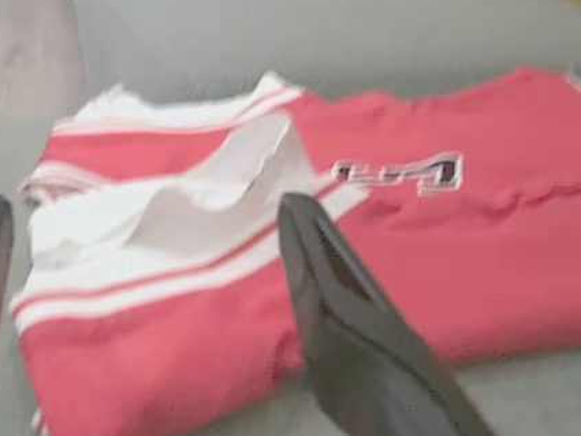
Input: Which one is less deep in the scene, the point at <160, 230> or the point at <41, 182>?
Output: The point at <160, 230>
Input: What's the camera's distance to the point at <468, 353>? [inches]
Output: About 9.5 in
Input: Is the point at <342, 77> at less than 50 in from the camera?
Output: Yes
